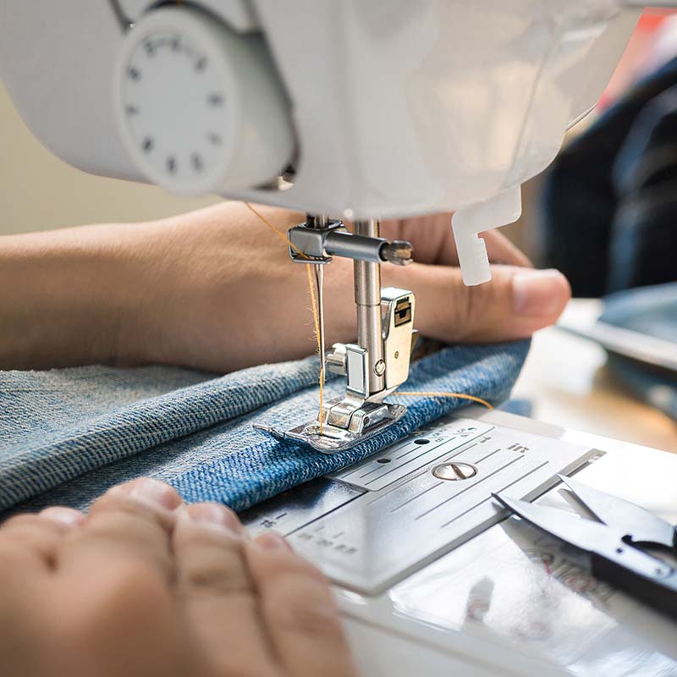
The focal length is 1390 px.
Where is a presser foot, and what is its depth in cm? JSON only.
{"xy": [340, 426], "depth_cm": 37.9}
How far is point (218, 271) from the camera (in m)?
0.468
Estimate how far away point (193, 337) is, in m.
0.460
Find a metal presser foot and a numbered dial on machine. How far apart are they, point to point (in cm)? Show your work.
Metal presser foot: pixel (373, 333), depth ≈ 36.7 cm
Numbered dial on machine: pixel (200, 104), depth ≈ 29.3 cm
Gap in the image plane ≈ 6.1 cm
Depth gap = 36.7 − 29.3 = 7.4 cm
Total distance = √(gap in the image plane² + depth gap²) = √(6.1² + 7.4²) = 9.6 cm
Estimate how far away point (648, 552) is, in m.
0.331
